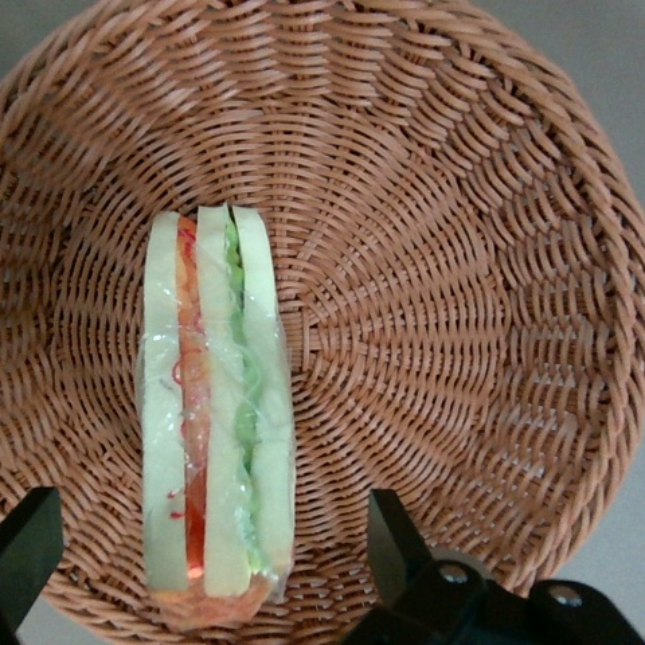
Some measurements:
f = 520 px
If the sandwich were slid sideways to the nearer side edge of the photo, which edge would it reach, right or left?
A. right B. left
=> B.
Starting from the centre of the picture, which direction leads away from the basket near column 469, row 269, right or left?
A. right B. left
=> B.
